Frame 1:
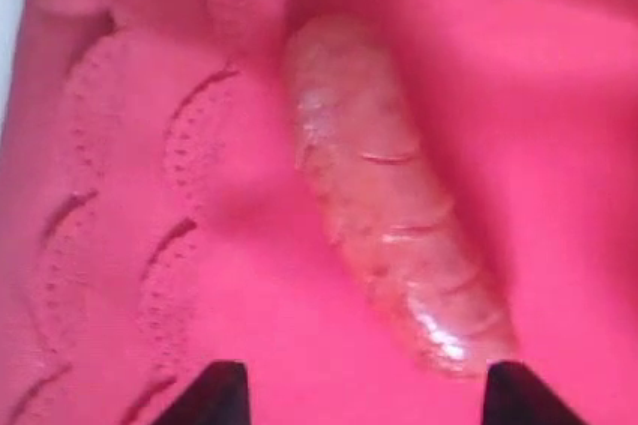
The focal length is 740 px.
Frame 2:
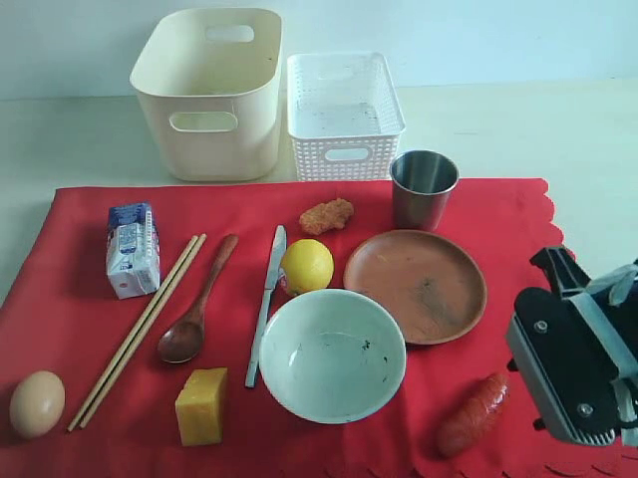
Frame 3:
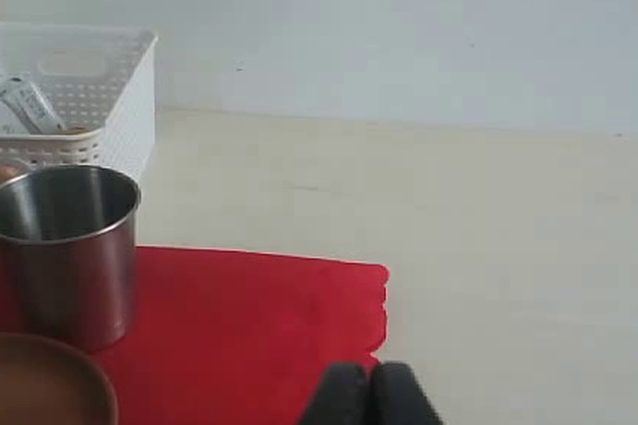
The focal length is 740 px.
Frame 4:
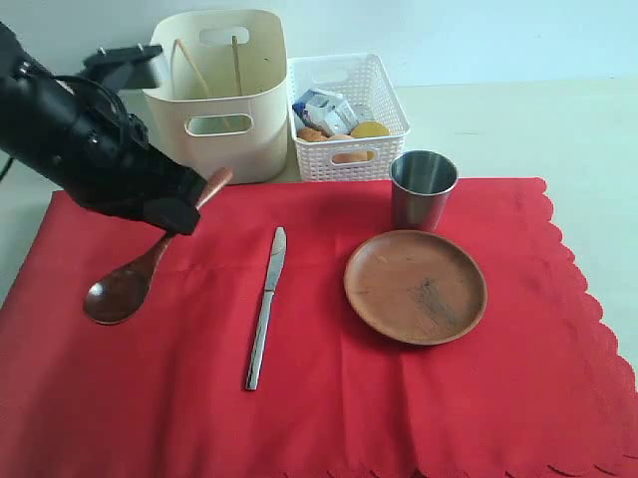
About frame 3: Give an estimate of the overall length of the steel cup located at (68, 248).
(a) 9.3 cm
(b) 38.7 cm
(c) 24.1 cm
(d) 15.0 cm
(a) 9.3 cm
